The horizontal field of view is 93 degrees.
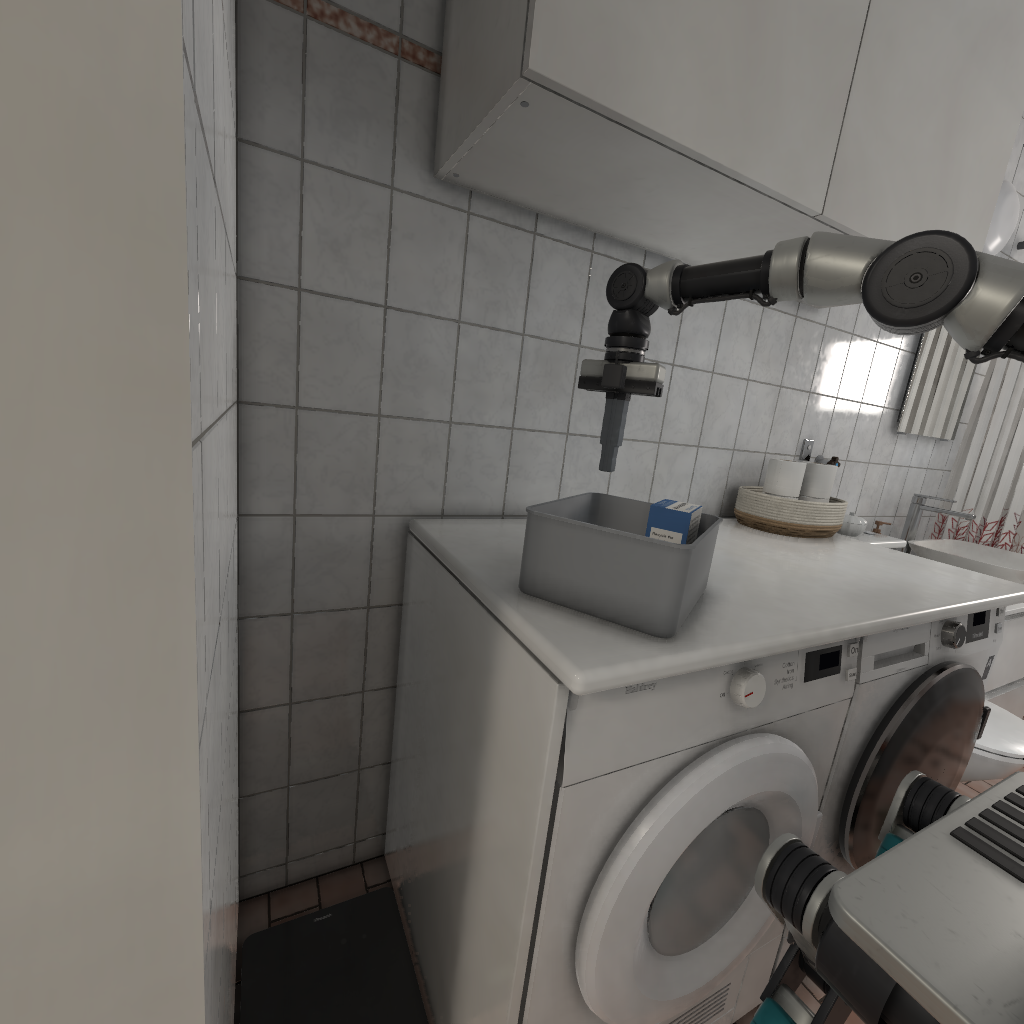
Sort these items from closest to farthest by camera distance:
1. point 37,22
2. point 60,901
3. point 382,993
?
point 37,22, point 60,901, point 382,993

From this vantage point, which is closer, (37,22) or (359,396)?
(37,22)

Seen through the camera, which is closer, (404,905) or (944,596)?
(944,596)

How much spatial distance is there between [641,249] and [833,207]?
1.253 ft

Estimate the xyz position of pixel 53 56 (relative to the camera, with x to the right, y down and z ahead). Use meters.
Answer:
(-0.208, -0.207, 0.219)

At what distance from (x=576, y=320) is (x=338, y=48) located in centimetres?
61.4

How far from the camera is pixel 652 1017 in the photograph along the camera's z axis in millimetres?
700

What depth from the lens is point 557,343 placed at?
1080 mm

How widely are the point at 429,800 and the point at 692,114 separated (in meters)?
1.189

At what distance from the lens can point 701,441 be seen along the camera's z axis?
1355 mm

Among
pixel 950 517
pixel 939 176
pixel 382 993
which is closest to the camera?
pixel 382 993

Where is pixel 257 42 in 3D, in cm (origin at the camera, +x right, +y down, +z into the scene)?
(-38.6, -71.3, 73.2)

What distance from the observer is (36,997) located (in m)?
0.311

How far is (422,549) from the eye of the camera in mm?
932

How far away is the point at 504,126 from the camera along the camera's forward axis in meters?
0.698

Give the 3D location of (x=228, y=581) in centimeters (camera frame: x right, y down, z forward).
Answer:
(-36.9, 9.1, 62.8)

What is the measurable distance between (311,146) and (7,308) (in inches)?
29.88

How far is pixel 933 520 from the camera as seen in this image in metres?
2.105

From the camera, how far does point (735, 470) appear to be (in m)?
1.448

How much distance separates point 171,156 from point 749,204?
0.915 m

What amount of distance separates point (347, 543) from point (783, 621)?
0.780m

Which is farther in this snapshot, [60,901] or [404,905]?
[404,905]

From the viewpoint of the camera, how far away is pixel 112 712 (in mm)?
292
